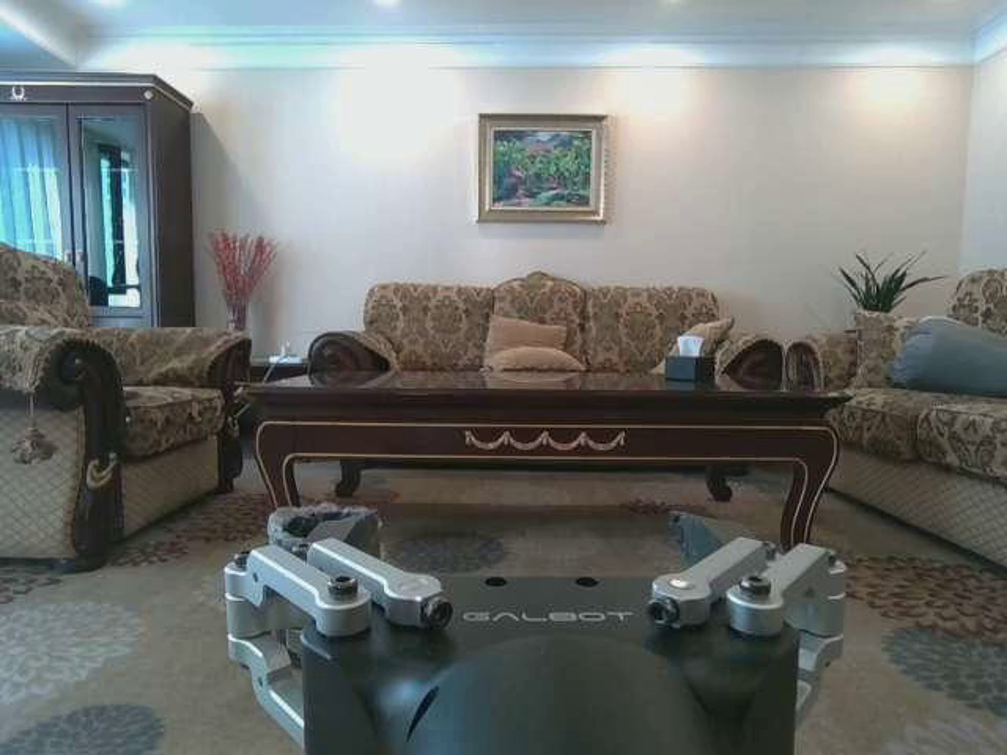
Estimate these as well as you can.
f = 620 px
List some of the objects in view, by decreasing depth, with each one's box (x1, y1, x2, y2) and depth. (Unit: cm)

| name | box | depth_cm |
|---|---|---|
| framed painting | [478, 115, 607, 223] | 382.4 |
| red dried flower | [209, 231, 277, 308] | 378.8 |
| green potted plant | [839, 252, 944, 313] | 363.2 |
| patterned sofa | [308, 272, 784, 390] | 358.9 |
| dark wooden cabinet | [0, 72, 195, 327] | 352.8 |
| beige pillow | [483, 315, 566, 363] | 350.6 |
| beige pillow | [651, 316, 735, 374] | 310.7 |
| beige pillow | [485, 346, 585, 371] | 303.7 |
| beige pillow | [851, 310, 919, 389] | 251.5 |
| gray cushion | [891, 318, 1007, 396] | 215.3 |
| dark tissue box | [666, 355, 714, 384] | 208.1 |
| patterned sofa | [785, 269, 1007, 565] | 191.4 |
| patterned sofa | [0, 244, 250, 569] | 173.2 |

